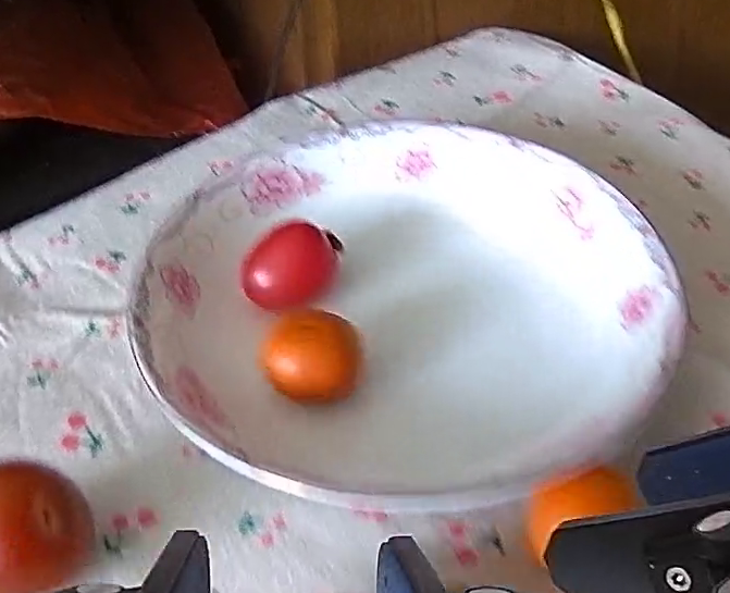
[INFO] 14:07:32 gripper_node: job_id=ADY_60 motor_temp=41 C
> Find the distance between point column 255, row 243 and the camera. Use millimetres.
305
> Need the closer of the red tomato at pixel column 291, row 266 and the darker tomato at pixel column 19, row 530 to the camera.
darker tomato
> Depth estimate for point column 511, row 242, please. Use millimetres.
308
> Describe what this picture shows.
A white plate holding a red and an orange round fruit sits on a patterned tablecloth, with more round fruit beside it and dark gripper parts at the bottom edge.
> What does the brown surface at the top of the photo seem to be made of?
It seems to be made of wood.
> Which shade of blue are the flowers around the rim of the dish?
The flowers on the rim are pink, not blue.
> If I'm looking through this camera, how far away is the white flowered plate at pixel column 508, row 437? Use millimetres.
242
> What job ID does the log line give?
The job ID is ADY_60.
